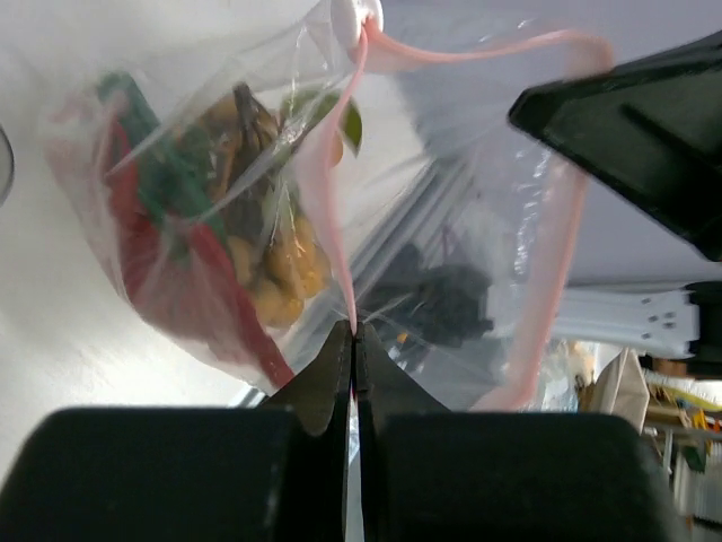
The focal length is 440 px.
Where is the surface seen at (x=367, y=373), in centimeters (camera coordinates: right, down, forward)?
(0.1, 2.2, 9.7)

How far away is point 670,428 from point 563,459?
3621 millimetres

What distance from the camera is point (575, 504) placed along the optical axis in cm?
3.0

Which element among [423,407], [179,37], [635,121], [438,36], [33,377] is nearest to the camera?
[423,407]

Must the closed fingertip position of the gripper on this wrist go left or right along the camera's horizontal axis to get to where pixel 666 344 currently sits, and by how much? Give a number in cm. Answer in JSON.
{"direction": "right", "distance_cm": 28.5}

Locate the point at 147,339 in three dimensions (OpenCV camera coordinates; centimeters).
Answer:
(-18.2, 5.4, 36.9)

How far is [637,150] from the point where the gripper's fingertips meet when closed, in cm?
11.9

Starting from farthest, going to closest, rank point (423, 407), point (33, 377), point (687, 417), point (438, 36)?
point (687, 417) → point (438, 36) → point (33, 377) → point (423, 407)

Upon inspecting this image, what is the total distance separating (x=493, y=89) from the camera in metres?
0.595

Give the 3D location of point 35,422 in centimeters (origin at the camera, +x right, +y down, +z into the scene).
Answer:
(-23.5, 10.6, 31.2)

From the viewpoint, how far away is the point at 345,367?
0.102 meters

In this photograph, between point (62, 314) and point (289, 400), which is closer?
point (289, 400)

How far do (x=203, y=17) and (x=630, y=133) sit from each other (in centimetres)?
42.0

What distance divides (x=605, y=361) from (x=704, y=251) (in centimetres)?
91.0

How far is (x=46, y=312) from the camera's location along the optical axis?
32.0 cm

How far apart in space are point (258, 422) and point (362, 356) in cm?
7.7

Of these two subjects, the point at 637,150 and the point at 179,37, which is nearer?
the point at 637,150

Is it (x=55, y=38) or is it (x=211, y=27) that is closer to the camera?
(x=55, y=38)

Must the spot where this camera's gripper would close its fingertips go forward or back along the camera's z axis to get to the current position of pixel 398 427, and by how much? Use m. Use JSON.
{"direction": "back", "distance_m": 0.112}

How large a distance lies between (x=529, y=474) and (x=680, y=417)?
3542 mm

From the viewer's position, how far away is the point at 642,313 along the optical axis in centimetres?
41.9

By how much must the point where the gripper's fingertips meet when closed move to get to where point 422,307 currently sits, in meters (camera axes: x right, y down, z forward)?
(0.071, 0.018, 0.362)

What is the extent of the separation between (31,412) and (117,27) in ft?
1.030

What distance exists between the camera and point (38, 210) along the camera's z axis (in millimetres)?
321

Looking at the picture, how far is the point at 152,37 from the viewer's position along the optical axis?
388 mm

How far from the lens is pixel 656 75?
145 mm

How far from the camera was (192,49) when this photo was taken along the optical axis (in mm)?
414
